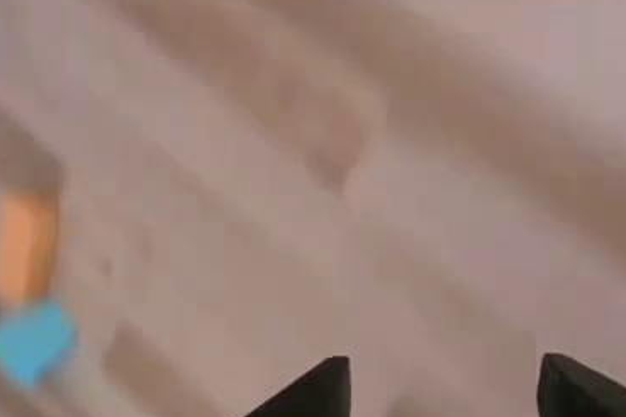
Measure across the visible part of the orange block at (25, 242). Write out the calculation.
Actual span ≈ 6.6 cm
Edge pixels: (18, 305), (31, 195)
Span in pixels = √((31 - 18)² + (305 - 195)²) = 111 px
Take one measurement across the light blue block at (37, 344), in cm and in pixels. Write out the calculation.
Actual span ≈ 3.9 cm
Edge pixels: (11, 316), (57, 366)
Span in pixels = √((57 - 11)² + (366 - 316)²) = 68 px
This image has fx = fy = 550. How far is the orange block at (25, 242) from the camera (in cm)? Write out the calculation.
Distance = focal length × actual span / span in pixels = 550 × 6.6 / 111 = 32.7 cm
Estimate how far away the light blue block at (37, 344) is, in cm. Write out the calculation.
Distance = focal length × actual span / span in pixels = 550 × 3.9 / 68 = 31.5 cm
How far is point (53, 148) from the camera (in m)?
0.319
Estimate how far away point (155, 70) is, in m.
0.285
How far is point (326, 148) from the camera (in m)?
0.256
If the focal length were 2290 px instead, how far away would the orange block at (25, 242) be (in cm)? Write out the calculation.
Distance = focal length × actual span / span in pixels = 2290 × 6.6 / 111 = 136.2 cm
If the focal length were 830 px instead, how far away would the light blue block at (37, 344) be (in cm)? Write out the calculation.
Distance = focal length × actual span / span in pixels = 830 × 3.9 / 68 = 47.6 cm
